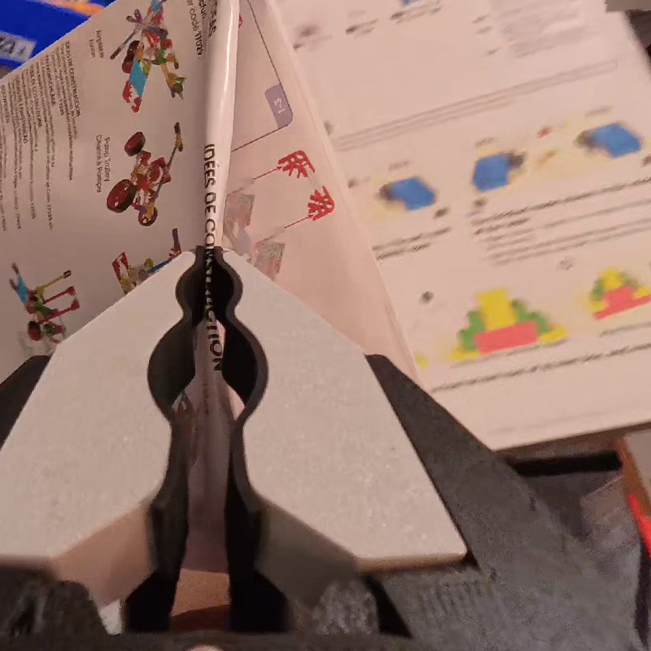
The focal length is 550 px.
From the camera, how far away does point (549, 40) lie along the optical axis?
16.53 inches

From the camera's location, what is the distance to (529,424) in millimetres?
371

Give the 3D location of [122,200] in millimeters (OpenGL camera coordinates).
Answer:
(-69, 42, -169)

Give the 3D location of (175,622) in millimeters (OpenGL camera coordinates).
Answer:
(-129, -240, -436)

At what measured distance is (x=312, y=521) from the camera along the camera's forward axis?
70 millimetres

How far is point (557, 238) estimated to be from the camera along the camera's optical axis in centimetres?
39.4

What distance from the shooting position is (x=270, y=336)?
0.329ft

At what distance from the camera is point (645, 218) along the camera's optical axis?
0.397 m

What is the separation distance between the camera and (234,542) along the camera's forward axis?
81mm

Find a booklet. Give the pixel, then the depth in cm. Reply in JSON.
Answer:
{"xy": [124, 146], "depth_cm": 17.0}

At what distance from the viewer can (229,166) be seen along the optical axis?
0.148m
